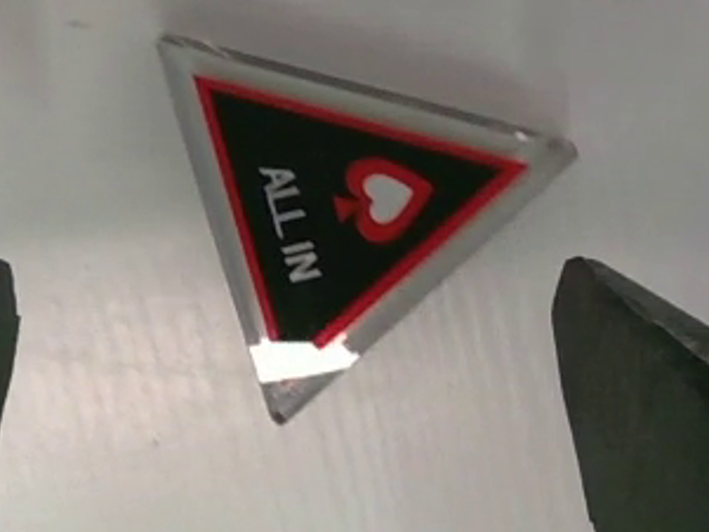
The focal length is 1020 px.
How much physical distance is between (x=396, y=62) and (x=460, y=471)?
7.8cm

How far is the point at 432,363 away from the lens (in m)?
0.188

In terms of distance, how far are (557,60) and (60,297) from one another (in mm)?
96

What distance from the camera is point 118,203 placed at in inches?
6.91

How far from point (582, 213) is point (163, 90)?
0.247 ft

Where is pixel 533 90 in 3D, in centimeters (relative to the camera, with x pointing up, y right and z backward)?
(3.0, 3.0, -17.1)

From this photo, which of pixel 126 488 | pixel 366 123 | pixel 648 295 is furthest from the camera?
pixel 126 488

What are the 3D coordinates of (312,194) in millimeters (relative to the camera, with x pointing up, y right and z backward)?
(12, -7, -171)

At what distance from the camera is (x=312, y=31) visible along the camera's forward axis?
0.165m

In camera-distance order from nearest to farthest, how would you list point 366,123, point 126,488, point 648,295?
point 648,295, point 366,123, point 126,488

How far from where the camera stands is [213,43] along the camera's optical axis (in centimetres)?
16.6

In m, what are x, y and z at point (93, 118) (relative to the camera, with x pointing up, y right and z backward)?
(0.025, -0.045, -0.170)

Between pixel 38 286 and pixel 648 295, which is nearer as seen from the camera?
pixel 648 295

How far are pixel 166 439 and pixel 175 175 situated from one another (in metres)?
0.051

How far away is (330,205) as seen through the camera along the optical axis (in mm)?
172

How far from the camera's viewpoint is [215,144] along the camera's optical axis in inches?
6.60

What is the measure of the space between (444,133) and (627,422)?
65mm

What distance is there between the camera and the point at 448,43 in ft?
0.549

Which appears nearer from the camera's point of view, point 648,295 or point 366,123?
point 648,295

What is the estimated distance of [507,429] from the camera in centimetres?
19.3

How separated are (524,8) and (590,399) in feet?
0.219

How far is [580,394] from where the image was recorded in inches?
5.54

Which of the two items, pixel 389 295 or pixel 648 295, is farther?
pixel 389 295
